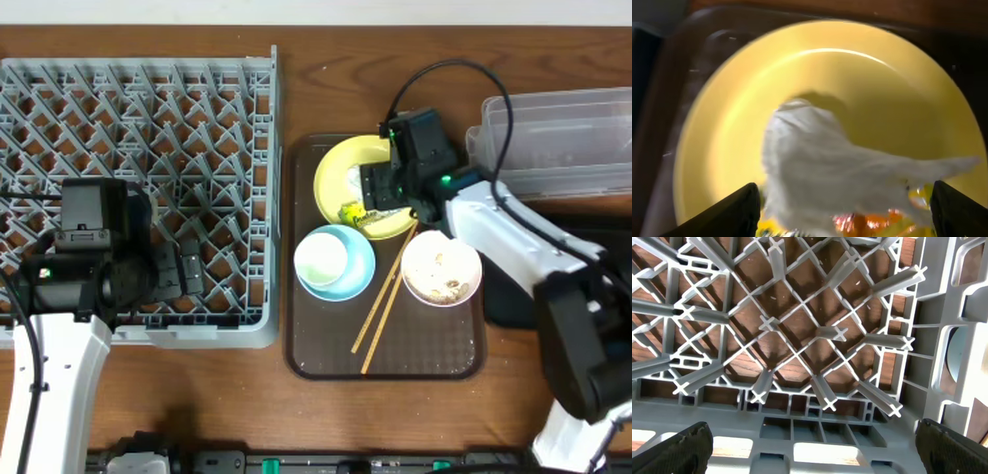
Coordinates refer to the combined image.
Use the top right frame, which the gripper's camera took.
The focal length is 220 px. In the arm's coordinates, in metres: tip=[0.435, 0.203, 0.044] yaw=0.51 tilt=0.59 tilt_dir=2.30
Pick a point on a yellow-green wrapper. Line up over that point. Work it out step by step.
Yellow-green wrapper: pixel (863, 227)
Spot straight below the gripper: (851, 186)
Error right in the image ≈ 0.008 m
Error up in the image ≈ -0.021 m
Image right, in the arm's axes = (cos(yaw), sin(yaw)) = (cos(0.51), sin(0.51)) = (0.873, 0.488)
Image up, in the arm's axes = (-sin(yaw), cos(yaw)) = (-0.488, 0.873)
Move = error right × image right + error up × image up = 0.008 × (0.873, 0.488) + (-0.021) × (-0.488, 0.873) = (0.017, -0.014) m
New position = tip + move = (0.435, 0.203) + (0.017, -0.014) = (0.452, 0.189) m
Length of the move = √(0.017² + (-0.014)²) = 0.022 m
Lined up to begin with (within 0.02 m)? 0.022 ≥ 0.02, so no
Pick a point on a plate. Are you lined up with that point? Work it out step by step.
Plate: pixel (728, 122)
Spot straight below the gripper: (851, 186)
Error right in the image ≈ -0.087 m
Error up in the image ≈ 0.042 m
Image right, in the arm's axes = (cos(yaw), sin(yaw)) = (cos(0.51), sin(0.51)) = (0.873, 0.488)
Image up, in the arm's axes = (-sin(yaw), cos(yaw)) = (-0.488, 0.873)
Move = error right × image right + error up × image up = -0.087 × (0.873, 0.488) + 0.042 × (-0.488, 0.873) = (-0.096, -0.006) m
New position = tip + move = (0.435, 0.203) + (-0.096, -0.006) = (0.339, 0.197) m
Length of the move = √((-0.096)² + (-0.006)²) = 0.096 m
Lined up (within 0.02 m)? 0.096 ≥ 0.02, so no
